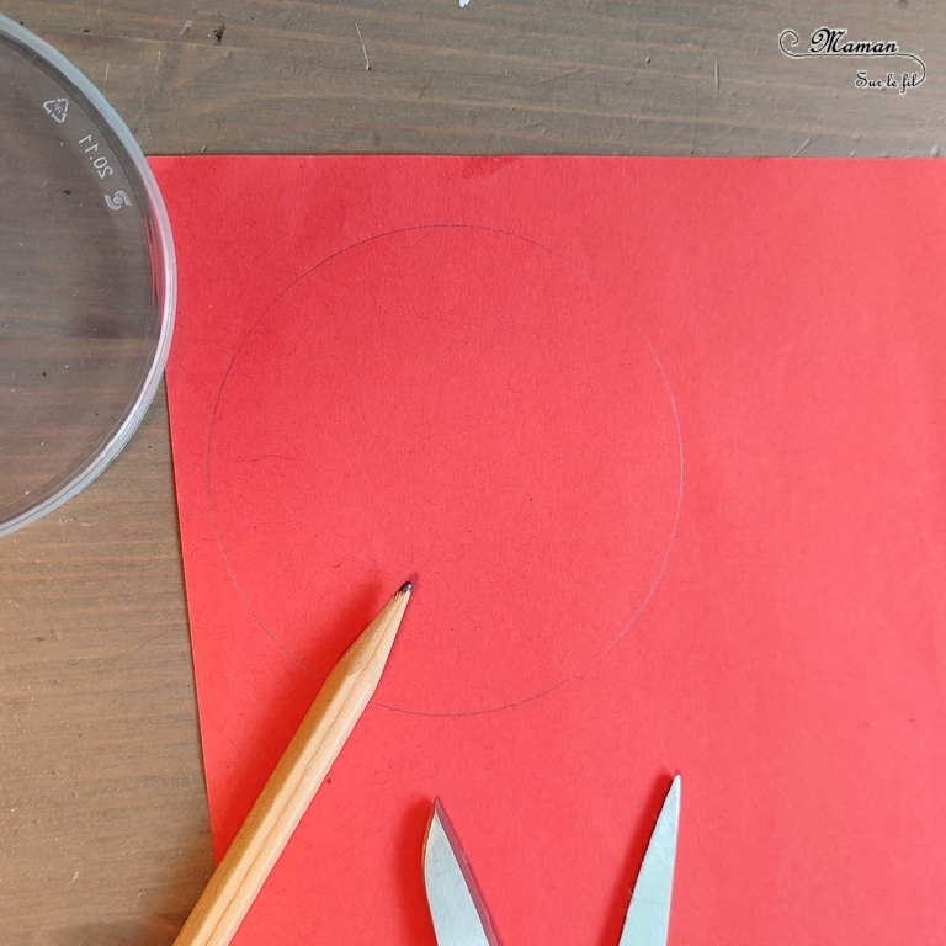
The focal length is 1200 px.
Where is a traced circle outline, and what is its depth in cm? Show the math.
Position in the image: (633, 327)
Opposite edges: (319, 264), (585, 670)
Apparent size = √((585 − 319)² + (670 − 264)²) = 485 px
Actual size ≈ 7.2 cm
Distance from the camera = focal length × actual size / apparent size = 1200 × 7.2 / 485 = 17.8 cm
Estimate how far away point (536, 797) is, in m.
0.177
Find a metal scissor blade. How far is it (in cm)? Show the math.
Position in the image: (452, 888)
Opposite edges: (434, 802), (469, 945)
Apparent size = √((469 − 434)² + (945 − 802)²) = 147 px
Actual size ≈ 2.1 cm
Distance from the camera = focal length × actual size / apparent size = 1200 × 2.1 / 147 = 17.1 cm
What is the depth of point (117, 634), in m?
0.173
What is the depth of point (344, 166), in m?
0.175
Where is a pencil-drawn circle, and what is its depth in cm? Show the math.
Position in the image: (447, 466)
Opposite edges: (296, 281), (602, 654)
Apparent size = √((602 − 296)² + (654 − 281)²) = 482 px
Actual size ≈ 7.2 cm
Distance from the camera = focal length × actual size / apparent size = 1200 × 7.2 / 482 = 17.9 cm
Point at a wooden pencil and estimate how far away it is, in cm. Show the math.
Position in the image: (292, 782)
Opposite edges: (198, 945), (410, 585)
Apparent size = √((410 − 198)² + (945 − 585)²) = 418 px
Actual size ≈ 5.9 cm
Distance from the camera = focal length × actual size / apparent size = 1200 × 5.9 / 418 = 16.9 cm
